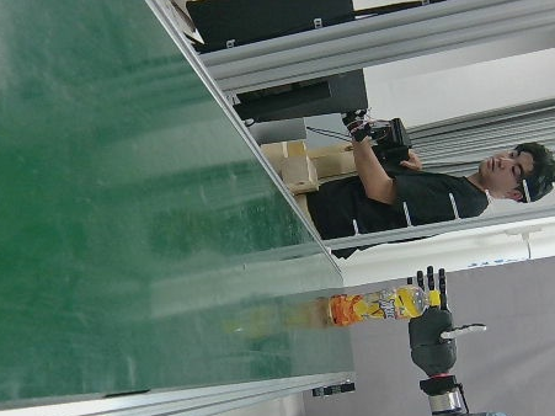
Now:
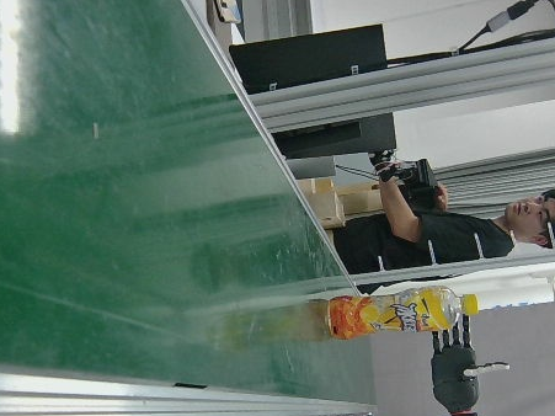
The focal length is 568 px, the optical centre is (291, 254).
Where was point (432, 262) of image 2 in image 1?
[408, 224]
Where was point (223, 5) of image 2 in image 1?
out of view
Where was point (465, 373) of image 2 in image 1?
[443, 336]
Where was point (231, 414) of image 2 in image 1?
out of view
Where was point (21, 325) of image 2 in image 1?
out of view
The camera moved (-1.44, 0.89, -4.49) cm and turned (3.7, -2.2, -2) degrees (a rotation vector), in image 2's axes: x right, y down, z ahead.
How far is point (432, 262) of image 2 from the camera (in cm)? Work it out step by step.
Same point in image 1: (408, 224)
Lens distortion: small
Corrected for the turn = (408, 224) rotated by (-3.7, 2.2, 2) degrees = (431, 265)
Disparity in y = 265 - 262 = 3 px, too small to triangulate
Depth ≈ 196.3 cm
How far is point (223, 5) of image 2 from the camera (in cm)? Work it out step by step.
Same point in image 1: out of view, so can't triangulate
Depth ≈ 144.6 cm
